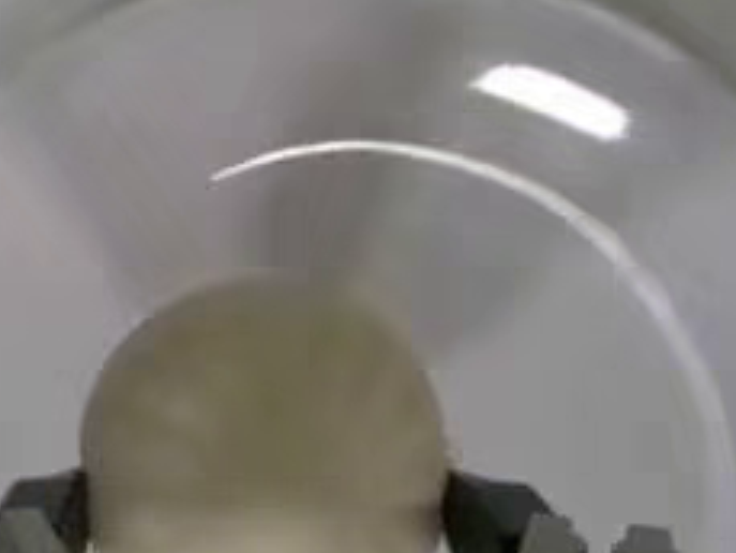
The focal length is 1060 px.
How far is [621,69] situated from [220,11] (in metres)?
0.110

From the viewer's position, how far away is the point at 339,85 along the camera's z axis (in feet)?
0.969

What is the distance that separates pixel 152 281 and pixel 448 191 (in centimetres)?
8.9

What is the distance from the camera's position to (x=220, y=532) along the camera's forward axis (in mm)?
212

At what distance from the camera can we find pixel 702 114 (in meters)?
0.300

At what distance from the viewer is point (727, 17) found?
32.6cm

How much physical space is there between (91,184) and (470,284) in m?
0.113

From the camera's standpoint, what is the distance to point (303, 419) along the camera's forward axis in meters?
0.218

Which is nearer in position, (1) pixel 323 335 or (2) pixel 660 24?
(1) pixel 323 335

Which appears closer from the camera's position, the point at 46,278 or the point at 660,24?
the point at 46,278

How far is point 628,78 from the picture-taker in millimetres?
298

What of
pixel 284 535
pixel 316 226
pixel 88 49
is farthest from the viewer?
pixel 316 226

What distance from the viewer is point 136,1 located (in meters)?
0.298

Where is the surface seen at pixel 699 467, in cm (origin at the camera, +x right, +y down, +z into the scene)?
(9.6, 5.6, 32.8)

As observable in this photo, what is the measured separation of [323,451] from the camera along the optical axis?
21.6cm

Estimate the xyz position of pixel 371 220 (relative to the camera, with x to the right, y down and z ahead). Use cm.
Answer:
(0.0, -1.6, 30.8)

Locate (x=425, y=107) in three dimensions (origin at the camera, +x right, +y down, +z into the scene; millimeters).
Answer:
(15, -48, 301)

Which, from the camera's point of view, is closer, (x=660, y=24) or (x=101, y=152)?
(x=101, y=152)

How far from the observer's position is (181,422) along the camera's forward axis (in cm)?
21.3

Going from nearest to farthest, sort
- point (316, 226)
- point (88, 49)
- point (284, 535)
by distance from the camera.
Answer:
point (284, 535) < point (88, 49) < point (316, 226)

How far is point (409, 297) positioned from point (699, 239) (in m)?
0.083

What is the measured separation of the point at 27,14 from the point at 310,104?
3.41 inches

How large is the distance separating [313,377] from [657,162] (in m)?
0.136
